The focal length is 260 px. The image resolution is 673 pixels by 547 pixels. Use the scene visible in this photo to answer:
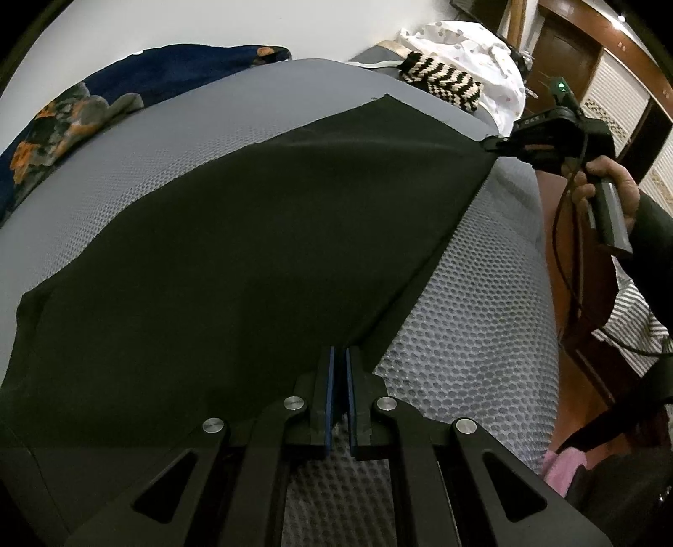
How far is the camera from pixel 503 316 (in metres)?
0.162

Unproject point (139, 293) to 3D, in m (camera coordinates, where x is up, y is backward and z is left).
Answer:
(-0.005, -0.137, 0.131)

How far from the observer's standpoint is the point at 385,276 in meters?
0.165

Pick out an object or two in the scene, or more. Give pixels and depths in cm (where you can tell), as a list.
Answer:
- black-and-cream zigzag knit (442, 80): 53.3 cm
- navy floral blanket (63, 122)

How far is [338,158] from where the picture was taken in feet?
0.736

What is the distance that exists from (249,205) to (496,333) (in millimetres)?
201

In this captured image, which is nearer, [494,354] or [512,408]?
[512,408]

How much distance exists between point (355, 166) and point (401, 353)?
0.169 metres

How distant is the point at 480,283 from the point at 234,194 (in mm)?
202

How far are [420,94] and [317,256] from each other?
1.623ft

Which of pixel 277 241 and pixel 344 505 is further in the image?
pixel 277 241

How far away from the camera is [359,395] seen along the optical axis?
8.2 cm

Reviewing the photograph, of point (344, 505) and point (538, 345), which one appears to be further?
point (538, 345)

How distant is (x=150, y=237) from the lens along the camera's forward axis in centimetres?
15.5

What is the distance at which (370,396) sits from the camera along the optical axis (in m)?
0.083

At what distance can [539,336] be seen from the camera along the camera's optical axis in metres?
0.151

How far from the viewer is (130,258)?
14.5 cm

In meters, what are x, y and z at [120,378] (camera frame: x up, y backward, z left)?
(-0.056, -0.109, 0.130)
